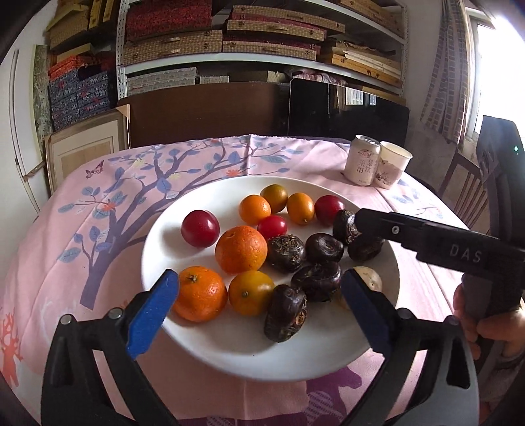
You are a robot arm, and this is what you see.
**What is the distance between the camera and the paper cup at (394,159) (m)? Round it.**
0.31

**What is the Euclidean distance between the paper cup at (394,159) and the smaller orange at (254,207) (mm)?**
291

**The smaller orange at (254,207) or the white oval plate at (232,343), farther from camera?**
smaller orange

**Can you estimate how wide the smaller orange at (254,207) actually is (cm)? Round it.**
3

